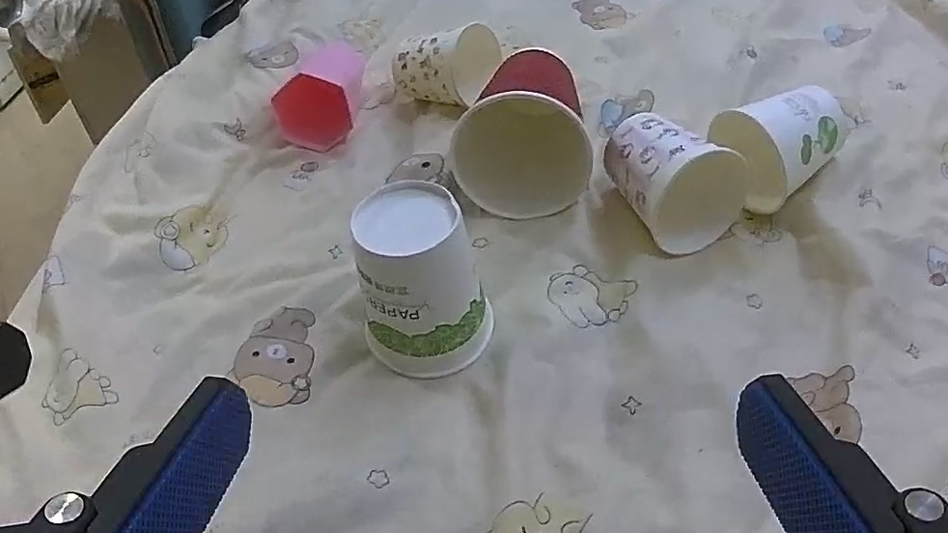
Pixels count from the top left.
**Question:** Splitting the image with a vertical line between the green-and-white cup at (x=421, y=286) and the white cup at (x=783, y=146), is the white cup at (x=783, y=146) in the right or left part?
(A) left
(B) right
**Answer:** B

**Question:** In this frame rotated by 180 degrees, is the white cup at (x=783, y=146) to the right or left of the green-and-white cup at (x=421, y=286)?
(A) left
(B) right
**Answer:** A

